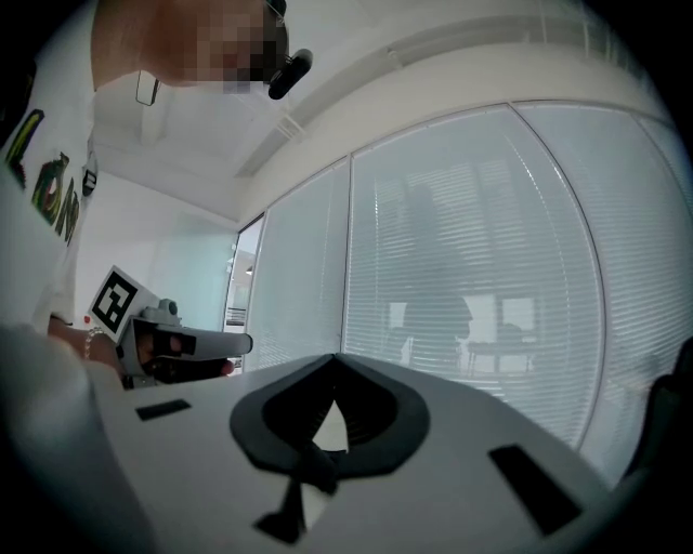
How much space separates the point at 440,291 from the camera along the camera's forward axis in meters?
0.56

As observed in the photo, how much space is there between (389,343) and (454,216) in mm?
581

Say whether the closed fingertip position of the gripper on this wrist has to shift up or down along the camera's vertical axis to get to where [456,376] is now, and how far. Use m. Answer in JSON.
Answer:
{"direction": "down", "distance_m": 0.296}

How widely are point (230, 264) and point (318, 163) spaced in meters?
1.81

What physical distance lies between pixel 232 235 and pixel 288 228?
144.2 centimetres

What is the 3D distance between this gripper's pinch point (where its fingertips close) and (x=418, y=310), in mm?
572

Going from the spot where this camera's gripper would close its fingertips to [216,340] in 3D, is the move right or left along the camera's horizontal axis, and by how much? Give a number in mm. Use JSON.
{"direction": "left", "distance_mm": 136}

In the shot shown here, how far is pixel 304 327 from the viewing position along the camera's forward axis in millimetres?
936

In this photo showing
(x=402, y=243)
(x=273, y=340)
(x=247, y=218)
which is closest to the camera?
(x=402, y=243)

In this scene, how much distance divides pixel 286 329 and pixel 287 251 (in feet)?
1.88

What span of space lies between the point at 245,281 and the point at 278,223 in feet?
4.18

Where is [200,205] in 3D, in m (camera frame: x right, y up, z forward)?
(-2.006, 0.997, 1.713)

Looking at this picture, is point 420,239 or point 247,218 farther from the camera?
point 247,218

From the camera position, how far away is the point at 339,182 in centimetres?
102.4

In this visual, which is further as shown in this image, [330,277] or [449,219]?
[330,277]

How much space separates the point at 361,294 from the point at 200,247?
7.353 ft

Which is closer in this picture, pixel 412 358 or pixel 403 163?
pixel 412 358

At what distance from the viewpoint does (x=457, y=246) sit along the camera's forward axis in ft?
1.79

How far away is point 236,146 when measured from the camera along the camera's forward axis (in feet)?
5.57

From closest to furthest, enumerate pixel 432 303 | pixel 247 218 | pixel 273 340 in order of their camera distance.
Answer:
pixel 432 303 → pixel 273 340 → pixel 247 218

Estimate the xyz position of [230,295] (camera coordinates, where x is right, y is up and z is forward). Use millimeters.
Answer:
(-1612, -264, 1995)

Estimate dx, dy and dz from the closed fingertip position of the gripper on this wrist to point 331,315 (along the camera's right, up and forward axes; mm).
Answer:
(-67, -148, 732)

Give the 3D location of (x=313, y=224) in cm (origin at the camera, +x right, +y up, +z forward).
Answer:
(-22.3, 36.1, 108.2)

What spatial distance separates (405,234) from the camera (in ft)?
2.25

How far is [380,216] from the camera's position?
0.78 meters

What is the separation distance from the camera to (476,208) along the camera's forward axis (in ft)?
1.68

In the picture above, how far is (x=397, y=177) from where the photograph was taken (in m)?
0.76
